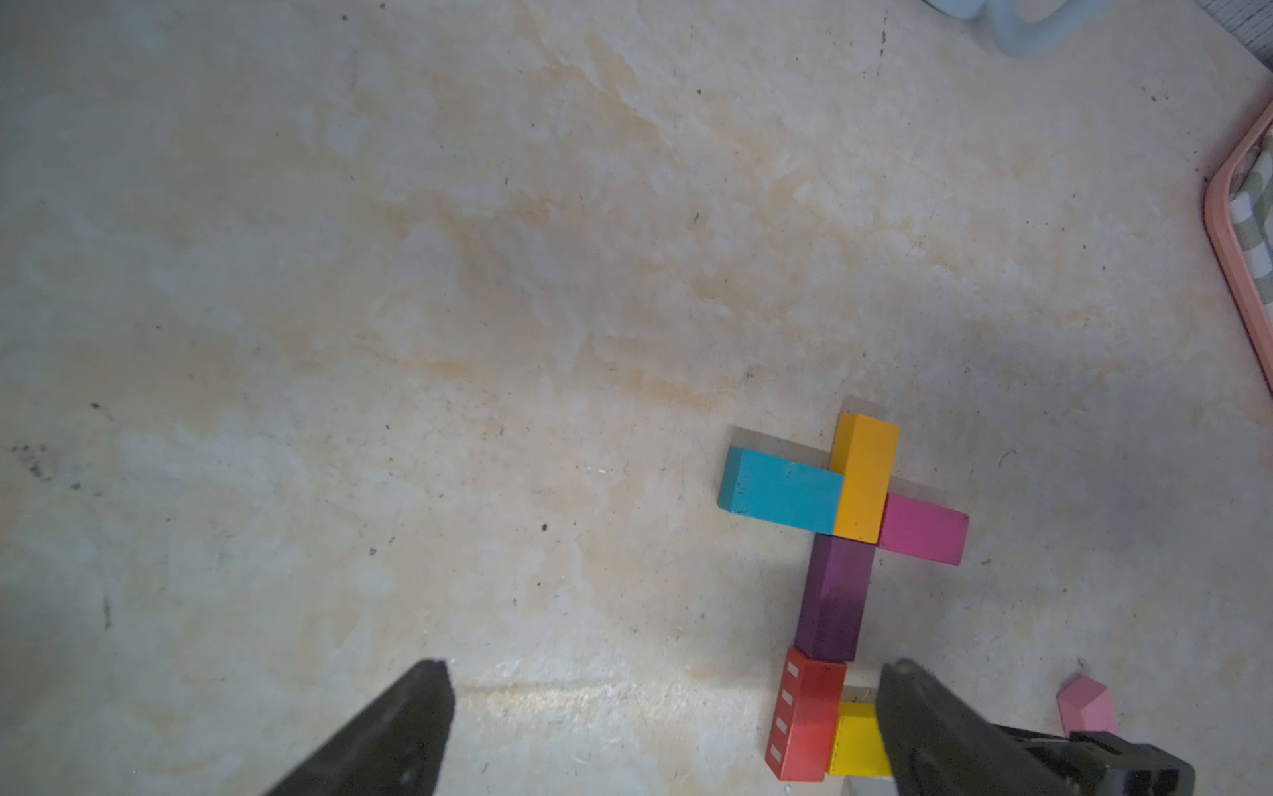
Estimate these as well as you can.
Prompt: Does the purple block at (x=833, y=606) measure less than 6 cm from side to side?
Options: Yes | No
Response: Yes

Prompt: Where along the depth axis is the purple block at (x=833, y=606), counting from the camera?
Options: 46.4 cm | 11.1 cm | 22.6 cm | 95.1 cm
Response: 22.6 cm

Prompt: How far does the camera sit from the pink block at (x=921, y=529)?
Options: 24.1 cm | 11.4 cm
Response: 24.1 cm

